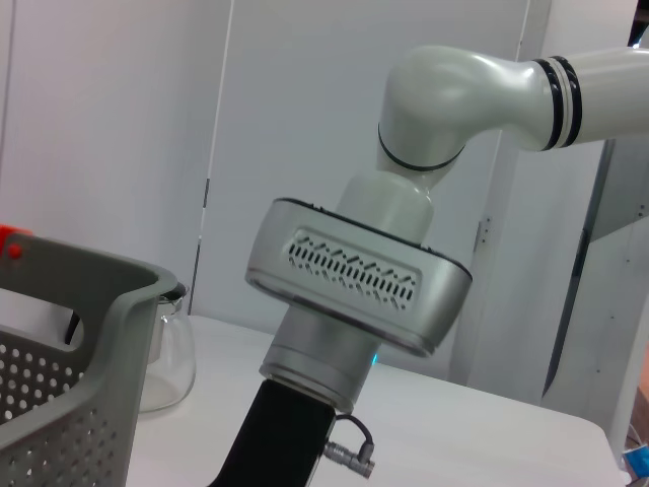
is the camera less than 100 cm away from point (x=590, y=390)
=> nope
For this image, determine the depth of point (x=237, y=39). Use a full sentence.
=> The distance between the lens and point (x=237, y=39) is 84.5 cm.
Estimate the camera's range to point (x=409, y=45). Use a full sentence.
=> In this image, the depth of point (x=409, y=45) is roughly 80.5 cm.
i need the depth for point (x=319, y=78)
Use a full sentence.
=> The camera sees point (x=319, y=78) at a depth of 83.0 cm.
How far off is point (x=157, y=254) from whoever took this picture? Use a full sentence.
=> The range from the camera to point (x=157, y=254) is 81.9 cm.
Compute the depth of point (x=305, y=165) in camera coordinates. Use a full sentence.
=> Looking through the camera, point (x=305, y=165) is about 84.5 cm away.
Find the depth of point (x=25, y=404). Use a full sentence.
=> From the viewpoint of this photo, point (x=25, y=404) is 38.4 cm away.
